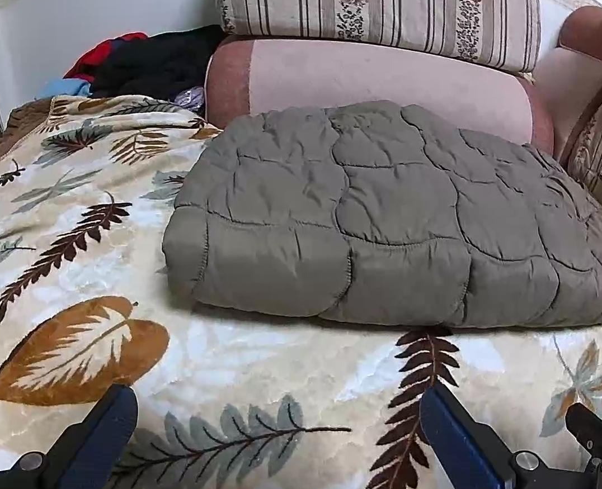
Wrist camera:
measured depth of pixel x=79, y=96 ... 66 cm
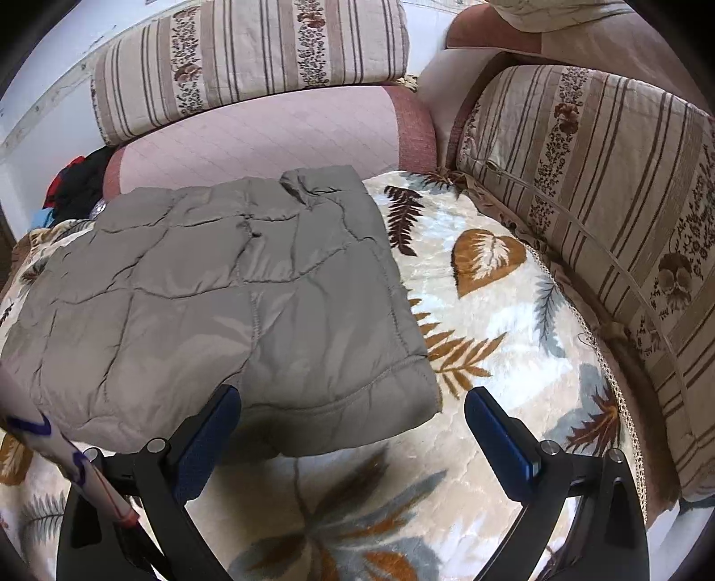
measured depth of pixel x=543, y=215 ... 34 cm
